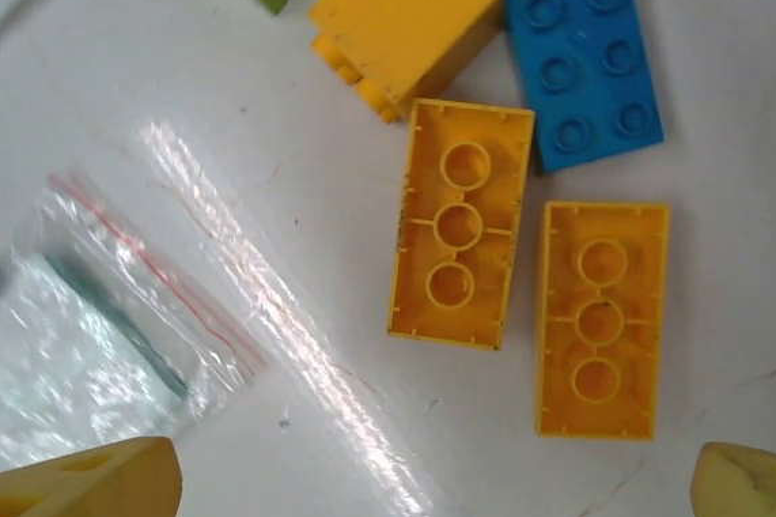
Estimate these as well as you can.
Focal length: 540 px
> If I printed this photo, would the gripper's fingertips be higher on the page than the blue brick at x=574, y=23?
no
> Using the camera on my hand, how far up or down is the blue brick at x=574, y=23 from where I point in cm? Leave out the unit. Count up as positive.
6.9
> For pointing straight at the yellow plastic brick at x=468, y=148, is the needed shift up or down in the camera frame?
up
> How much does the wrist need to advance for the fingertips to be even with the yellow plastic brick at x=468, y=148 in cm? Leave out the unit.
7.2
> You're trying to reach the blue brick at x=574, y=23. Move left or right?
right
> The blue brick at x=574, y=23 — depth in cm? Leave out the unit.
13.7
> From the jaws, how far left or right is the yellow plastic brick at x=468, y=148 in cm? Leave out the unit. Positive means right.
0.8
